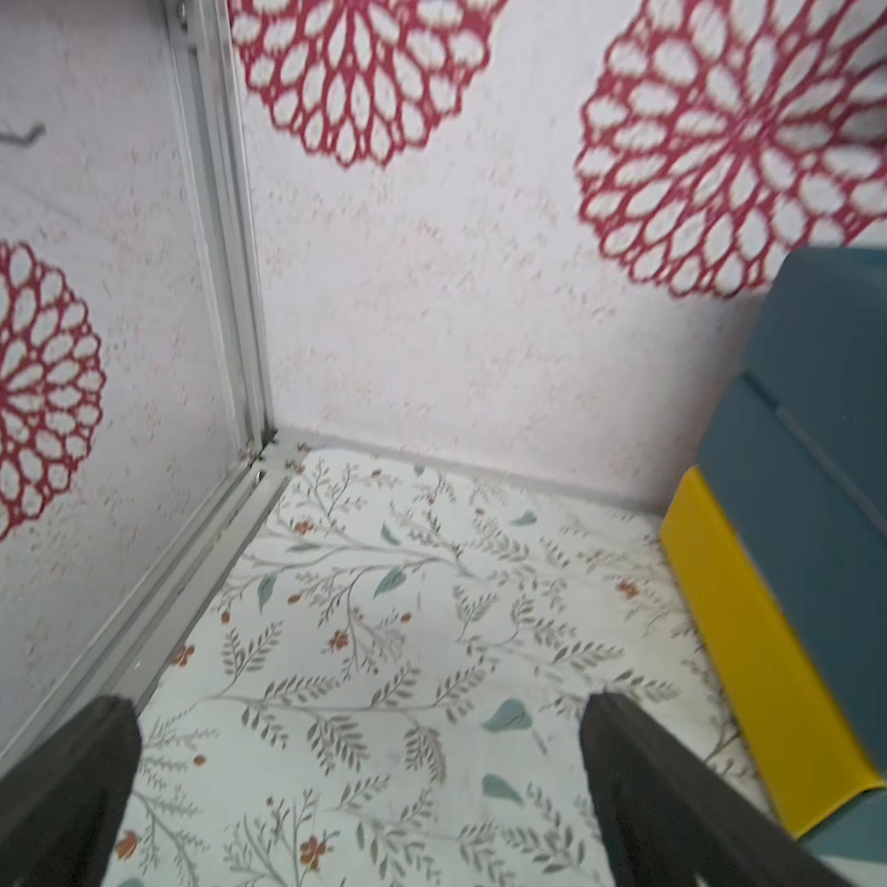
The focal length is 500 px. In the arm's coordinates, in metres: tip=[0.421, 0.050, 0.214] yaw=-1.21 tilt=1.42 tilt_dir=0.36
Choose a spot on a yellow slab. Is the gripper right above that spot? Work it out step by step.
Yellow slab: pixel (808, 752)
Spot straight below the gripper: below the picture
Offset right in the picture ≈ 0.215 m
Offset up in the picture ≈ 0.065 m
Picture right, in the arm's axes = (cos(yaw), sin(yaw)) = (cos(-1.21), sin(-1.21)) = (0.353, -0.936)
Picture up, in the arm's axes = (-sin(yaw), cos(yaw)) = (0.936, 0.353)
Move = offset right × picture right + offset up × picture up = 0.215 × (0.353, -0.936) + 0.065 × (0.936, 0.353) = (0.137, -0.178) m
New position = tip + move = (0.421, 0.050) + (0.137, -0.178) = (0.558, -0.128) m
Length of the move = √(0.137² + (-0.178)²) = 0.225 m
Lined up (within 0.02 m)? 0.225 ≥ 0.02, so no
